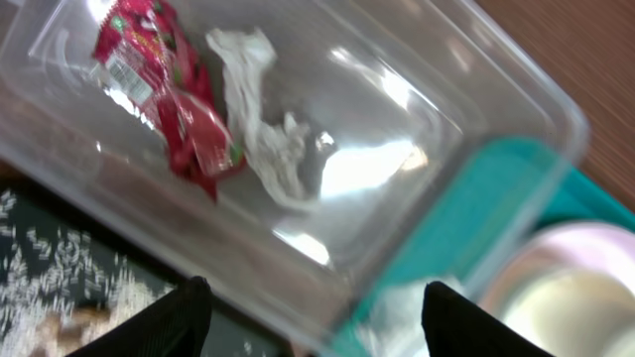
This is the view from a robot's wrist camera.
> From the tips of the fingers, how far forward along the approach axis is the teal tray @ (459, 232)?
approx. 15.5 centimetres
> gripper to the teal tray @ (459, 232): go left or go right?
right
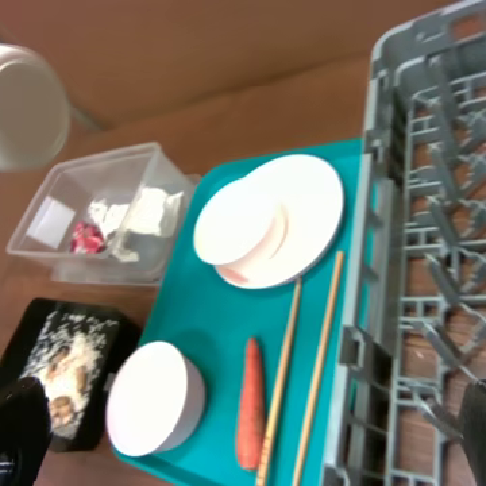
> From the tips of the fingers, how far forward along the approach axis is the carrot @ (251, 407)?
approx. 24.6 centimetres
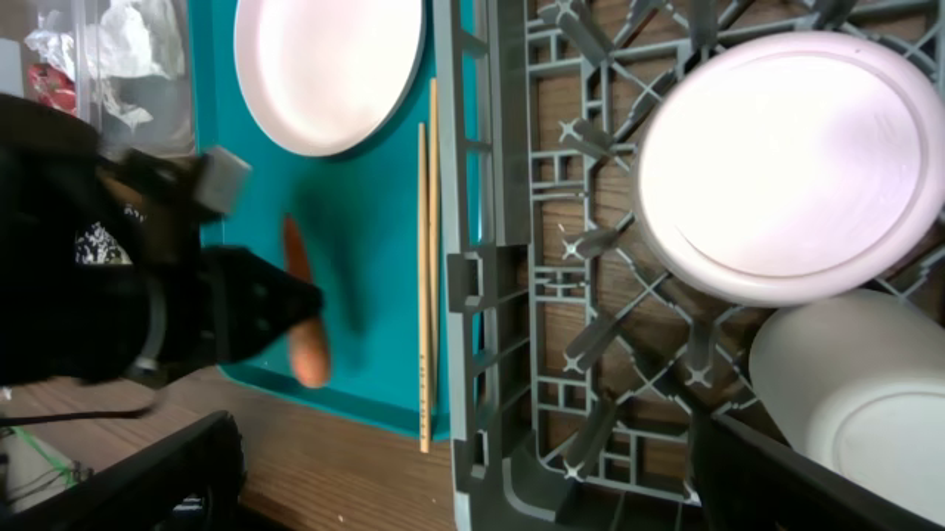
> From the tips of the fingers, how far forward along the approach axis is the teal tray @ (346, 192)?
approx. 30.2 centimetres
